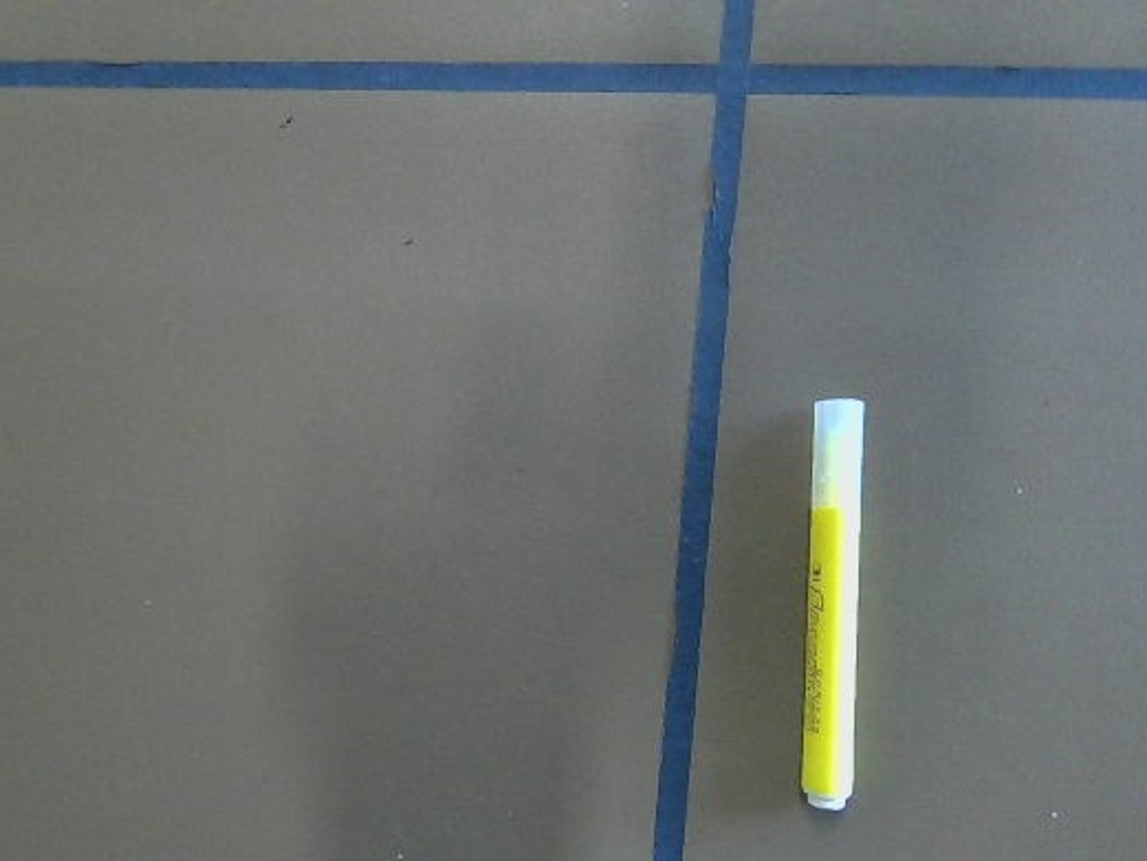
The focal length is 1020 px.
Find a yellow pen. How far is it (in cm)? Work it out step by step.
Position in the image: (839, 419)
Edges: (826, 809), (838, 399)
Size in pixels = sqrt((838 - 826)^2 + (809 - 399)^2) = 410 px
Real size ≈ 13.2 cm
Depth = focal length * real size / size in pixels = 1020 * 13.2 / 410 = 32.8 cm
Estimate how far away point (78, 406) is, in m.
0.39
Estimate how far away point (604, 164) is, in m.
0.36
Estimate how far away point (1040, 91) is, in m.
0.33
